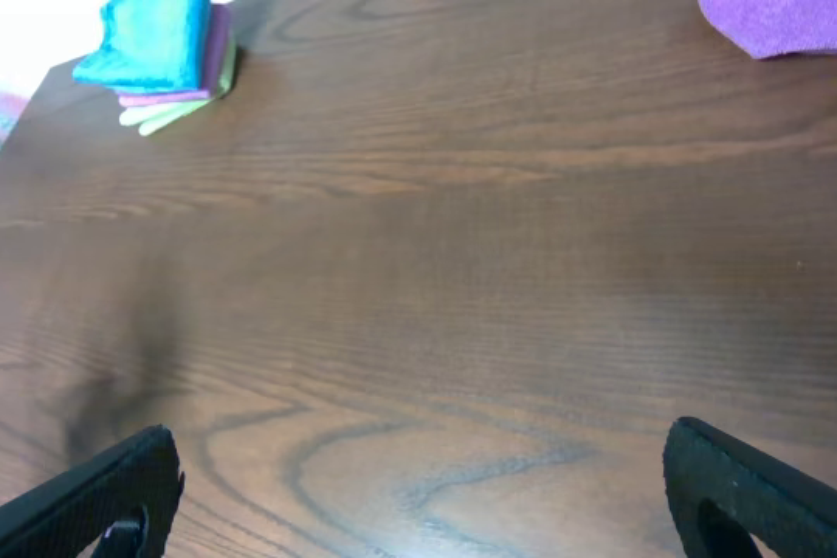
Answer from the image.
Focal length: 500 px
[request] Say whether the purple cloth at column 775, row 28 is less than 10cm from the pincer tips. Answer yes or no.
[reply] No.
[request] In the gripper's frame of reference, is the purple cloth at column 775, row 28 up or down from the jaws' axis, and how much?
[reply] 8.3cm up.
